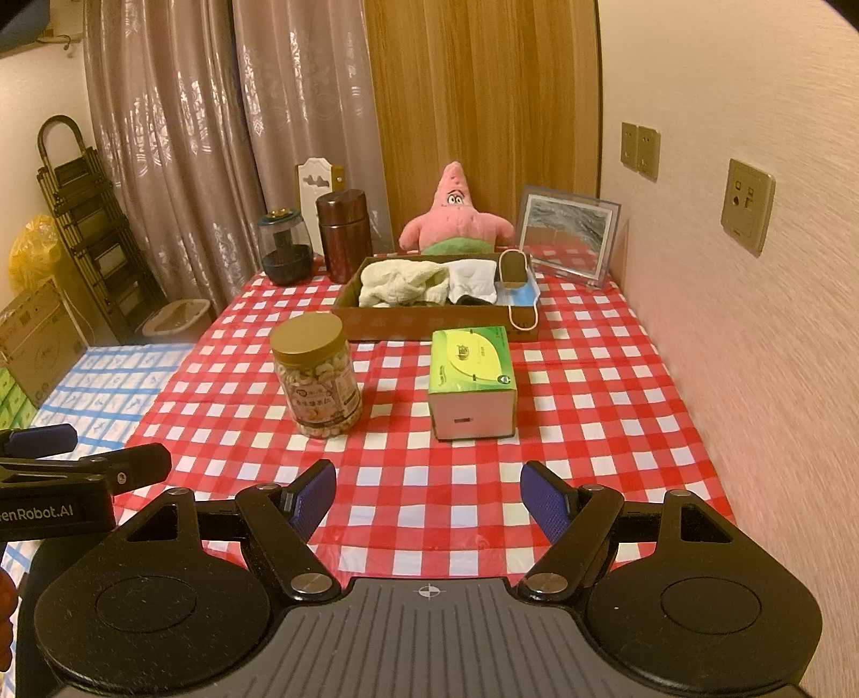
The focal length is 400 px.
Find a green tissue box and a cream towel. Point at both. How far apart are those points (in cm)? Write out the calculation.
Green tissue box: at (471, 382), depth ~ 43.6 cm
Cream towel: at (399, 282), depth ~ 66.0 cm
Offset across the image ~ 18.6 cm
Depth offset = 66.0 - 43.6 = 22.4 cm
Straight-line distance = sqrt(offset across the image**2 + depth offset**2) = sqrt(18.6**2 + 22.4**2) = 29.1 cm
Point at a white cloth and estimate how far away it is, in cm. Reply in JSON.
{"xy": [471, 280], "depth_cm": 68.1}
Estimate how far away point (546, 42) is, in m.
0.615
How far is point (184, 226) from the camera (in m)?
1.805
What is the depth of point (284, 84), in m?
1.381
